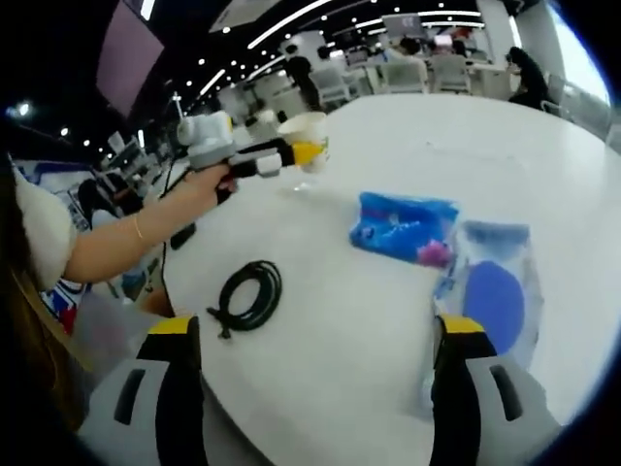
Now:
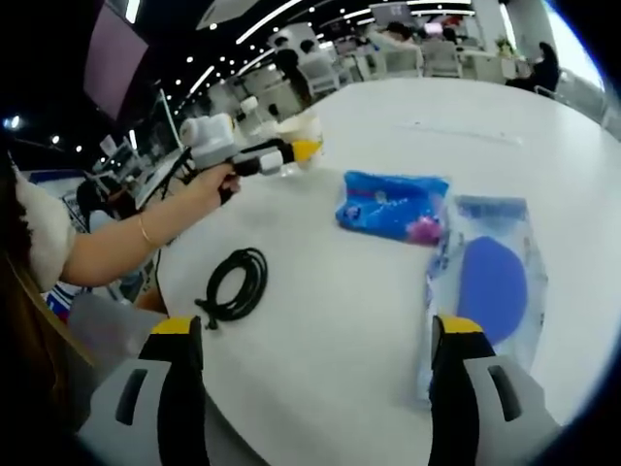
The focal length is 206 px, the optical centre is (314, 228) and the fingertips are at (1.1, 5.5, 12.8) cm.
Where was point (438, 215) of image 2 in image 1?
[447, 239]
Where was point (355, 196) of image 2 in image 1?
[369, 217]
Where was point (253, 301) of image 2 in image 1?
[267, 313]
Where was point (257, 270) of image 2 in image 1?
[271, 283]
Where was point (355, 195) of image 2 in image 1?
[369, 216]
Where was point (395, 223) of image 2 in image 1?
[406, 245]
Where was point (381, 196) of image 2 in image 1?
[394, 218]
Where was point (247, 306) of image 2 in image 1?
[261, 318]
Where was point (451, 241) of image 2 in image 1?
[458, 264]
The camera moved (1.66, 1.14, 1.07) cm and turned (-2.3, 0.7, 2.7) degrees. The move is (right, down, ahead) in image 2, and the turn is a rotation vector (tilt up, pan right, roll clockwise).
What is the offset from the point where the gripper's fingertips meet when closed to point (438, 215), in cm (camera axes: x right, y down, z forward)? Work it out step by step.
Same point in image 1: (447, 239)
Lens distortion: too large to triangulate
Estimated depth ≈ 18.4 cm
Right of the camera ≈ 12.7 cm
Down from the camera ≈ -1.4 cm
Offset = (right, down, depth) - fingertips = (12.7, -1.4, 18.4) - (1.1, 5.5, 12.8) = (11.6, -6.9, 5.6) cm
Between the fingers? no
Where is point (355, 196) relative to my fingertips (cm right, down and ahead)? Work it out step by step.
Same point in image 1: (369, 217)
Lens distortion: small
With the camera's turn undone = (369, 217) rotated by (2.3, -0.7, -2.7) degrees = (366, 206)
Disparity in x = 366 - 355 = 11 px
Pixels from centre = 366 - 314 = 52 px
Depth = (focal length × move right - pixels from centre × move ahead) / disparity = (206 × 1.66 - 52 × 1.07) / 11 = (341.96 - 55.64) / 11 = 286.32 / 11 = 26.0 cm
Right of the camera ≈ 5.3 cm
Down from the camera ≈ -4.2 cm
Offset = (right, down, depth) - fingertips = (5.3, -4.2, 26.0) - (1.1, 5.5, 12.8) = (4.2, -9.7, 13.2) cm
Between the fingers? no
